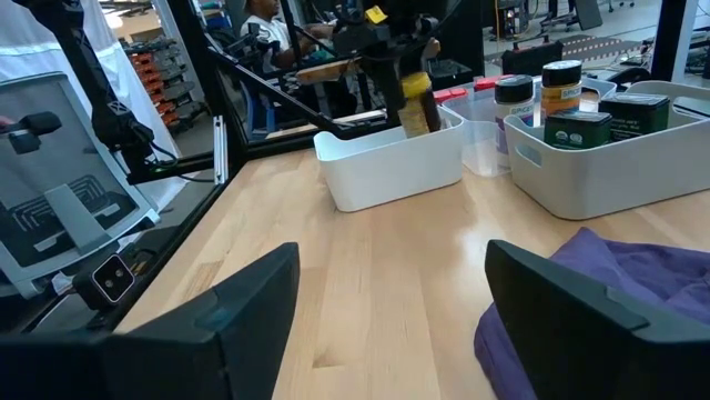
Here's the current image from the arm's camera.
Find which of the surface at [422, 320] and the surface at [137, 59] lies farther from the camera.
the surface at [137, 59]

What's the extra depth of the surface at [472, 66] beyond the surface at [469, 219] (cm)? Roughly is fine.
~232 cm

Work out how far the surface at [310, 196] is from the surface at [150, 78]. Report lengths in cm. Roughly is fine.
~462 cm

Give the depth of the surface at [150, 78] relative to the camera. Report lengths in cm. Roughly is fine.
~427 cm

